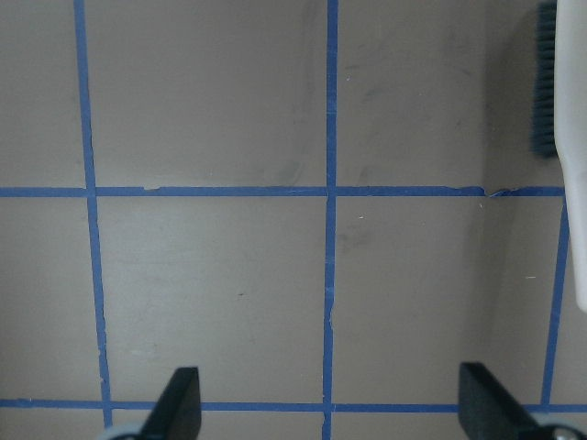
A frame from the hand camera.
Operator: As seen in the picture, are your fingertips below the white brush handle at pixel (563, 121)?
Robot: Yes
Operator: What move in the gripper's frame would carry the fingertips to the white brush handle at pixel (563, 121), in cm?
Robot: 21.9 centimeters right; 12.4 centimeters up; 21.6 centimeters forward
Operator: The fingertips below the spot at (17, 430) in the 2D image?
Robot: No
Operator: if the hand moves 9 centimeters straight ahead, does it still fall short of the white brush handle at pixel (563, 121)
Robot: Yes
